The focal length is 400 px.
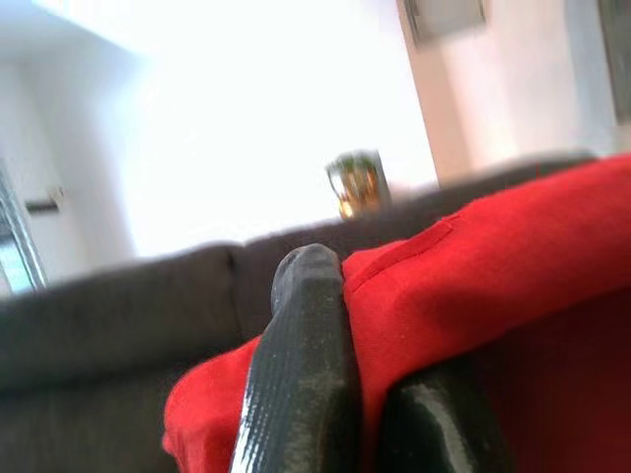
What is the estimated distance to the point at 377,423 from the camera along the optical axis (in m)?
0.05

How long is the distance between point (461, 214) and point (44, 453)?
37.23 inches

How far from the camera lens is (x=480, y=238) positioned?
60 mm

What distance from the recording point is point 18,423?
2.511 ft

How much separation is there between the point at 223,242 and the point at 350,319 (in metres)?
0.67

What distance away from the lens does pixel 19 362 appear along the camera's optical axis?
766 mm

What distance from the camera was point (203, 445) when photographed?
7.2 centimetres

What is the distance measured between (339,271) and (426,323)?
25 mm

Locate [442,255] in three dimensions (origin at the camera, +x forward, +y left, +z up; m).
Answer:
(0.061, -0.019, -0.003)

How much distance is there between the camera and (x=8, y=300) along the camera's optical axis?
79.9cm

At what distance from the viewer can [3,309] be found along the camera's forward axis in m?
0.79

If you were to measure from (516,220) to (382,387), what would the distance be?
3.1 cm

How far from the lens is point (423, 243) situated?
2.62 inches

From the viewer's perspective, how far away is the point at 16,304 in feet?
2.57

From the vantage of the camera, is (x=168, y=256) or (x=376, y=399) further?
(x=168, y=256)

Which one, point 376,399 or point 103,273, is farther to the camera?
point 103,273

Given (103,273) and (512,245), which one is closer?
(512,245)

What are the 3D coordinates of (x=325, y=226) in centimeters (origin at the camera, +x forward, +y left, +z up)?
(59.8, -1.1, 1.2)

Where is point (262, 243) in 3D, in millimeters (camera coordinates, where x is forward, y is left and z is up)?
(641, 89, -16)

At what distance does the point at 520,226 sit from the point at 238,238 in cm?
65.7

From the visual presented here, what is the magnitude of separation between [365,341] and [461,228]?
0.079 ft
